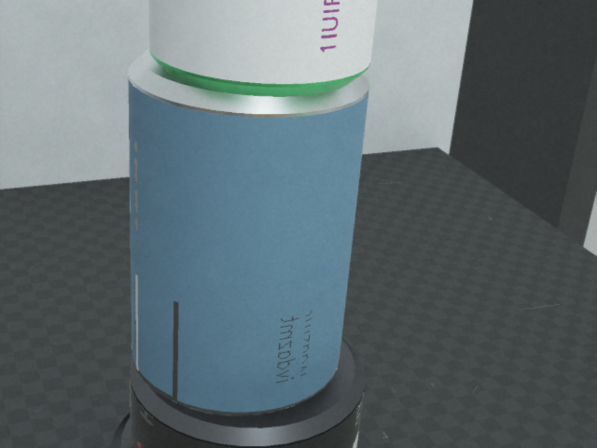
Query: please estimate depth for the can near [240, 239]
Result: It's 0.257 m away.
Query: distance camera pixel [303, 32]
Result: Roughly 0.232 m.
Query: Need to know if pixel [366, 244] is further from the camera than pixel [158, 419].
Result: Yes
Query: Need the closer of pixel [477, 264] and pixel [181, 225] to the camera.
Result: That would be pixel [181, 225].
Query: What distance separates pixel [186, 131] from the camera?
Result: Pixel [186, 131] sits about 0.246 m away.
